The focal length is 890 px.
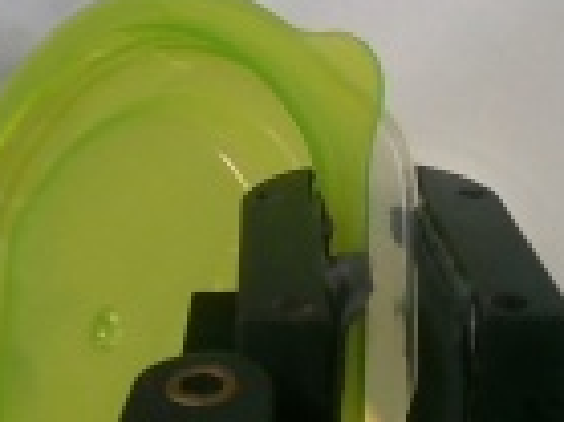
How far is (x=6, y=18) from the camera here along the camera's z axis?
34.0 cm

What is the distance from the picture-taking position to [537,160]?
162mm

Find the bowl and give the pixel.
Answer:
(99,318)

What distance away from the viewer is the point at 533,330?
7.6cm

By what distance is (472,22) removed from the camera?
0.182 metres

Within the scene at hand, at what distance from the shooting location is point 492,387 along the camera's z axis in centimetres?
7.8
